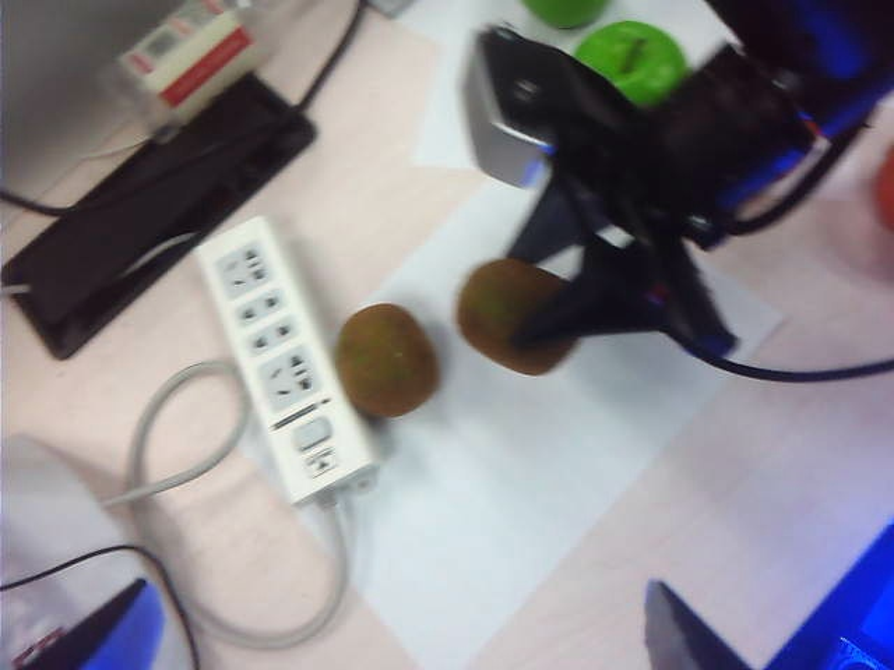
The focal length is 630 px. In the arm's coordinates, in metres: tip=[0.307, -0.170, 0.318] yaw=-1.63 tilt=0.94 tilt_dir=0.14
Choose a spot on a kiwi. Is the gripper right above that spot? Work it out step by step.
Kiwi: at (386, 362)
Spot straight below the gripper: (569, 609)
Offset right in the image ≈ -0.095 m
Offset up in the image ≈ 0.129 m
Image right, in the arm's axes = (cos(yaw), sin(yaw)) = (cos(-1.63), sin(-1.63)) = (-0.059, -0.998)
Image up, in the arm's axes = (-sin(yaw), cos(yaw)) = (0.998, -0.059)
Move = offset right · image right + offset up · image up = -0.095 · (-0.059, -0.998) + 0.129 · (0.998, -0.059) = (0.134, 0.087) m
Goal = tip + move = (0.307, -0.170) + (0.134, 0.087) = (0.441, -0.083) m
Length of the move = √(0.134² + 0.087²) = 0.160 m
Lined up (within 0.02 m)? 0.160 ≥ 0.02, so no
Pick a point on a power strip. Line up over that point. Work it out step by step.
Power strip: at (321, 445)
Spot straight below the gripper: (569, 609)
Offset right in the image ≈ -0.138 m
Offset up in the image ≈ 0.085 m
Image right, in the arm's axes = (cos(yaw), sin(yaw)) = (cos(-1.63), sin(-1.63)) = (-0.059, -0.998)
Image up, in the arm's axes = (-sin(yaw), cos(yaw)) = (0.998, -0.059)
Move = offset right · image right + offset up · image up = -0.138 · (-0.059, -0.998) + 0.085 · (0.998, -0.059) = (0.093, 0.133) m
Goal = tip + move = (0.307, -0.170) + (0.093, 0.133) = (0.400, -0.037) m
Length of the move = √(0.093² + 0.133²) = 0.162 m
Already lined up (within 0.02 m)? 0.162 ≥ 0.02, so no
